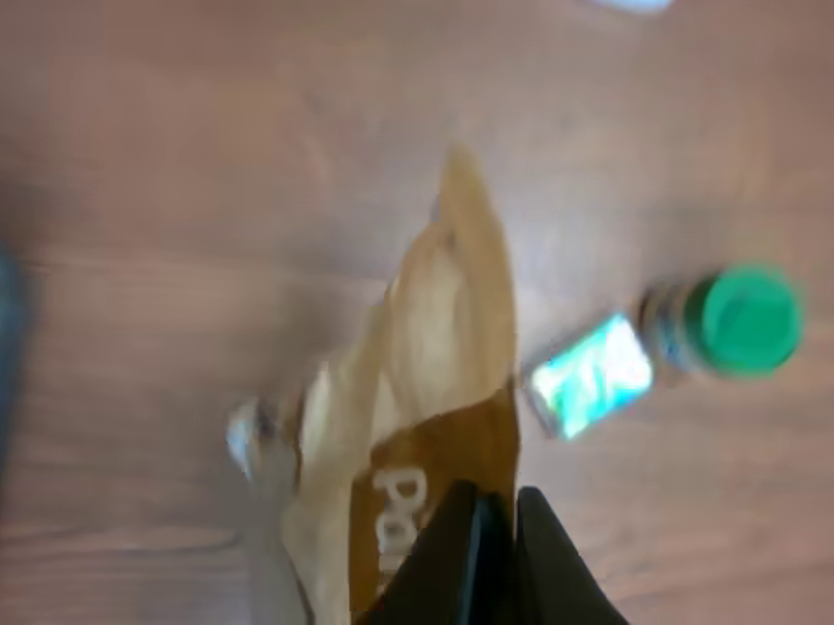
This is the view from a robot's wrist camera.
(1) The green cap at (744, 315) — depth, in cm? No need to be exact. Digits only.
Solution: 32
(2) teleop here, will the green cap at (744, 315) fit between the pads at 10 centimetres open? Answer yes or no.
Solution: Yes.
